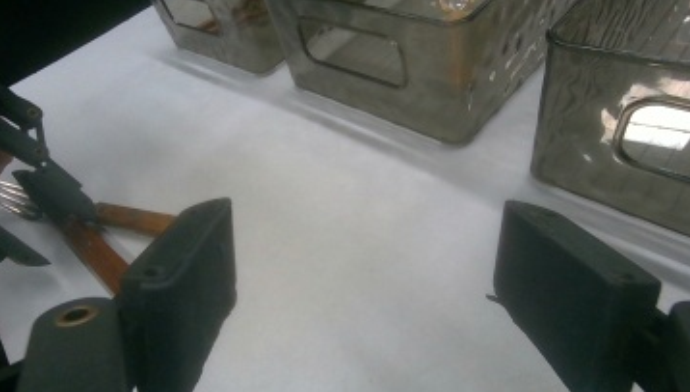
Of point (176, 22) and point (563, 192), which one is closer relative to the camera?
point (563, 192)

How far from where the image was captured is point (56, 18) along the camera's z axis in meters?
0.56

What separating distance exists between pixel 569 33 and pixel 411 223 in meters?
0.11

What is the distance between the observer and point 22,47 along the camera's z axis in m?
0.55

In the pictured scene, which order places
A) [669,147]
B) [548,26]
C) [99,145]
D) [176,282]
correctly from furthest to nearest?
[99,145] → [548,26] → [669,147] → [176,282]

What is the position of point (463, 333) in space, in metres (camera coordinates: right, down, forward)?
(0.049, 0.057, 0.174)

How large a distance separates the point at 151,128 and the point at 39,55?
0.38m

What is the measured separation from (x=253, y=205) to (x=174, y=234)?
0.17 metres

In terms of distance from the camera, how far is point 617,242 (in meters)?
0.19

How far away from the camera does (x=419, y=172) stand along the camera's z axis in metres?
0.24

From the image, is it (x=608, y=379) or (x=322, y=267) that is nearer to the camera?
(x=608, y=379)

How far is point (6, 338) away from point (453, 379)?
23.8 cm

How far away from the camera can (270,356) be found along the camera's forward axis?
0.605 feet

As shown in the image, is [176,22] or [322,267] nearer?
[322,267]

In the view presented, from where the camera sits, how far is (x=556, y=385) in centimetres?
15.5

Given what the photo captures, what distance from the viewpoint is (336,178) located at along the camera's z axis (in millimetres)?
248

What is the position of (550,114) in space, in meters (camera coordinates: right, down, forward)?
(0.086, -0.034, 0.180)

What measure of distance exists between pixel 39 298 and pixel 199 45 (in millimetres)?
248

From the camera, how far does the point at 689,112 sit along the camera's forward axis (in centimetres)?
14.4

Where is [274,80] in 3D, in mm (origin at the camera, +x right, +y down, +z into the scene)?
(-57, -93, 333)

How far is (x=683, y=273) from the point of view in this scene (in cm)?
17.1

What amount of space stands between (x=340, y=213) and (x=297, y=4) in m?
0.13

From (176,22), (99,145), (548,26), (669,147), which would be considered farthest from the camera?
(176,22)
